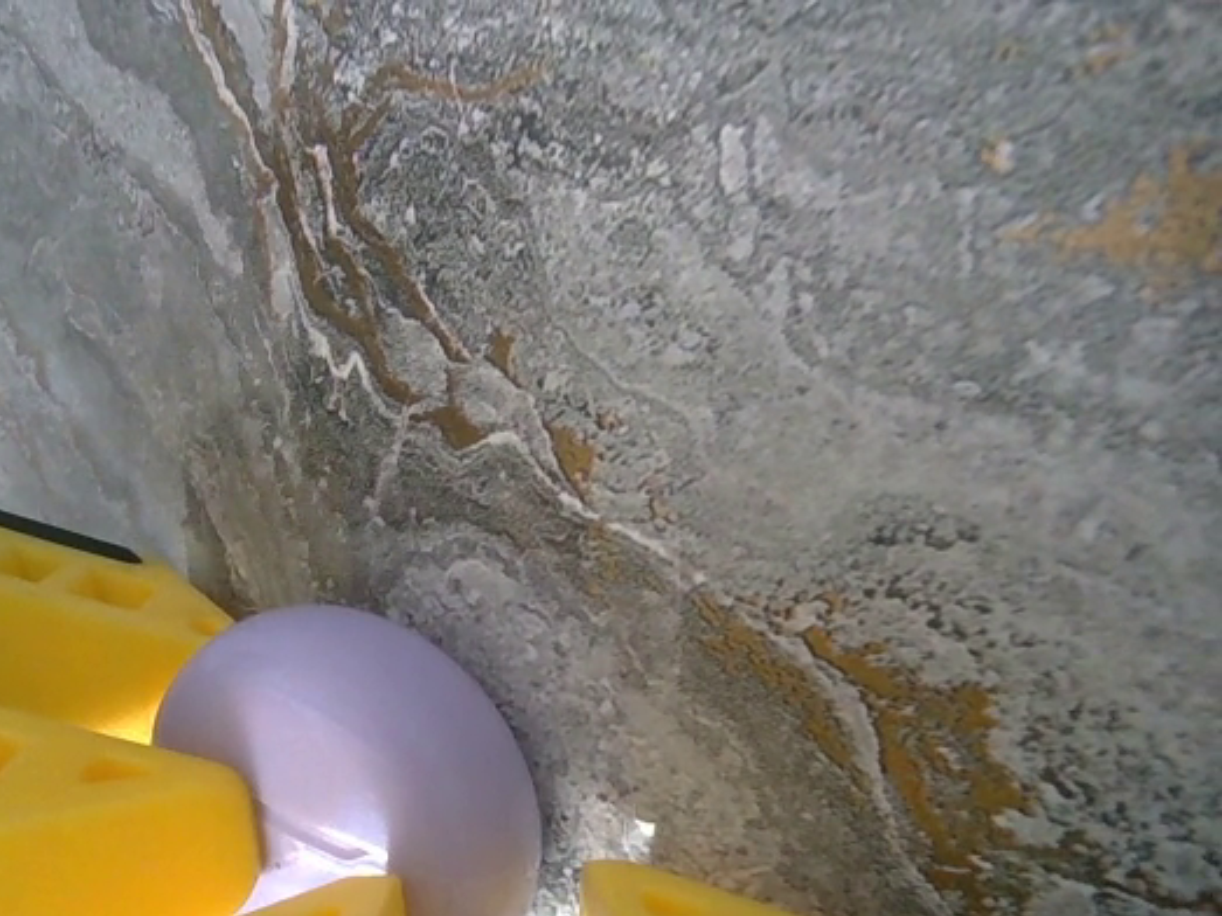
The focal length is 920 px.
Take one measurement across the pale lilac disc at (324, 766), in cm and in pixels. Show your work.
Real size ≈ 4.8 cm
Endpoints: (180, 671), (529, 901)
Size in pixels = √((529 − 180)² + (901 − 671)²) = 418 px
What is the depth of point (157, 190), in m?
0.124
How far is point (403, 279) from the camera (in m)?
0.098
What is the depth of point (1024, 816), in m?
0.069
